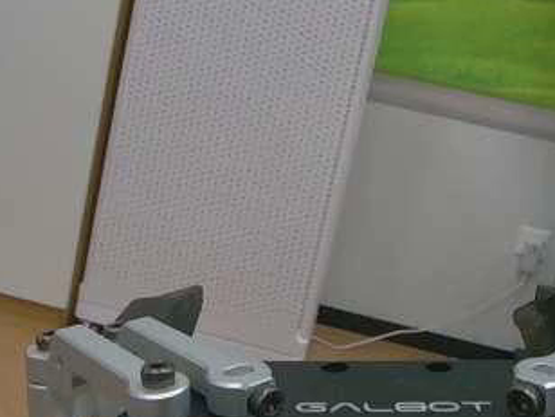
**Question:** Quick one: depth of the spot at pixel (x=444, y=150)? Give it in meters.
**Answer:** I'd estimate 2.016 m.

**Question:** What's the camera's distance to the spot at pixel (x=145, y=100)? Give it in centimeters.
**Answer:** Maybe 164.1 cm.

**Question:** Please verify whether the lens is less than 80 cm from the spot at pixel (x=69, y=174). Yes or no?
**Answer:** No

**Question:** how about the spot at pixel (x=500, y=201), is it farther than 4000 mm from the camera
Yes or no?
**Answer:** No

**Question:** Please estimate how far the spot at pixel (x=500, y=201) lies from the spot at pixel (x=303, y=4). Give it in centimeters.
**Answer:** I'd say 87.3 cm.

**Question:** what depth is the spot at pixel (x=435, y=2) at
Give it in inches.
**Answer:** That's 76.0 in.

